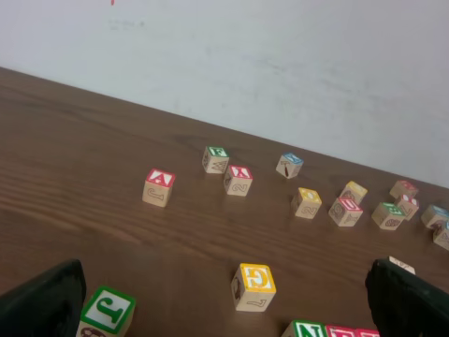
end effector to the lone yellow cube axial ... 127 mm
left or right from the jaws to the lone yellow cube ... Right
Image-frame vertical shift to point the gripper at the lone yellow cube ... Down
